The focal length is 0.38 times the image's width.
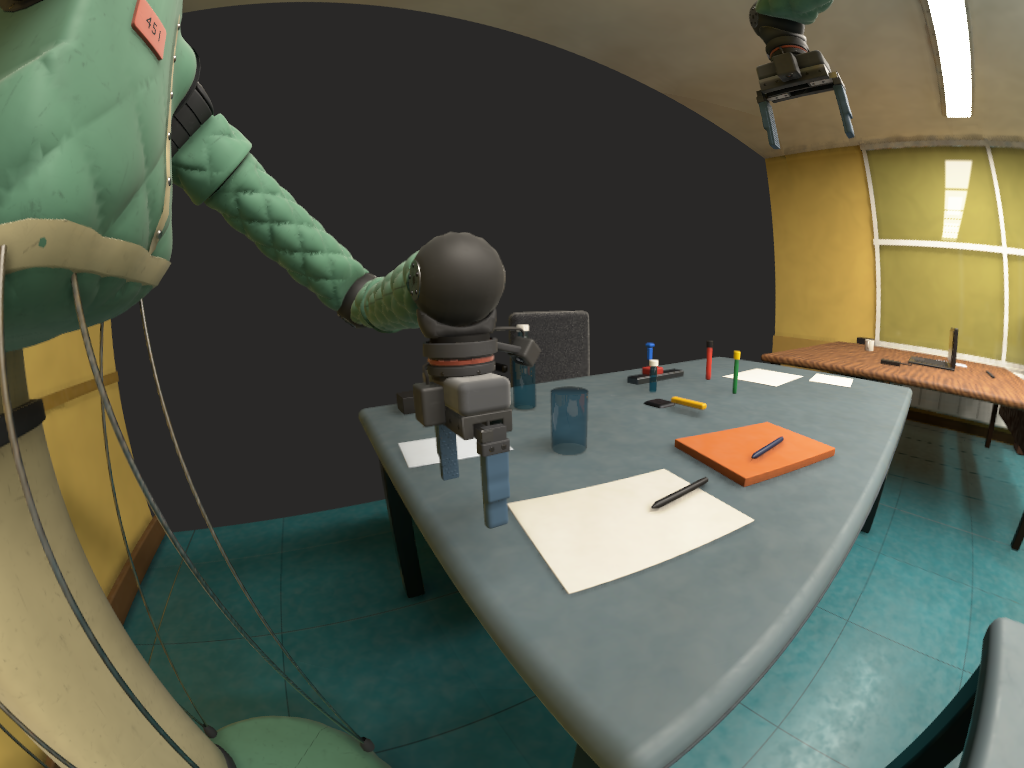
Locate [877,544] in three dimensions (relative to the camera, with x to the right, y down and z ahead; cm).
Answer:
(170.7, 75.0, 112.5)

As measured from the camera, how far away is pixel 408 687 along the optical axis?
2.789 ft

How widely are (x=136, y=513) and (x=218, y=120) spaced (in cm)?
194.7

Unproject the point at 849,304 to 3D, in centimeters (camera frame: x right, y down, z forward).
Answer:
(376.1, -88.6, 311.2)

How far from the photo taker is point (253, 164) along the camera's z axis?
456mm

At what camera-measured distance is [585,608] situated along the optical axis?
34.2 cm

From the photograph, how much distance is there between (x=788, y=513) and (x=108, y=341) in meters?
2.486

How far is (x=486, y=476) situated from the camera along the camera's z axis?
1.035 feet

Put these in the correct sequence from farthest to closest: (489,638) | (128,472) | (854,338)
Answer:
(854,338) > (128,472) > (489,638)

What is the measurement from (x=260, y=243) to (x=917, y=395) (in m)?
4.793

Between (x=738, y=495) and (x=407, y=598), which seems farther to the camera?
(x=407, y=598)

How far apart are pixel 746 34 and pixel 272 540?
4.195 meters

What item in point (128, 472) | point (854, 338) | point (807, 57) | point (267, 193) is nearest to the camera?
point (807, 57)

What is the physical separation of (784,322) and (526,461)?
4.684 m

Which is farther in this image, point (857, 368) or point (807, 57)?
point (857, 368)

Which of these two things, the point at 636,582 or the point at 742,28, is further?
the point at 742,28

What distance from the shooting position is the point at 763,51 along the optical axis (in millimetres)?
1647

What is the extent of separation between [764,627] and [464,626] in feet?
3.631

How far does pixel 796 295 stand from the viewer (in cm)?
370.9

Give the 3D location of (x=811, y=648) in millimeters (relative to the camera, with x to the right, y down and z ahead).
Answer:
(958, 846, 770)

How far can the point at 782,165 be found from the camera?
343.3 cm

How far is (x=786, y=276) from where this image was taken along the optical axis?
3.782 meters

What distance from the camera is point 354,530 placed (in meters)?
1.702
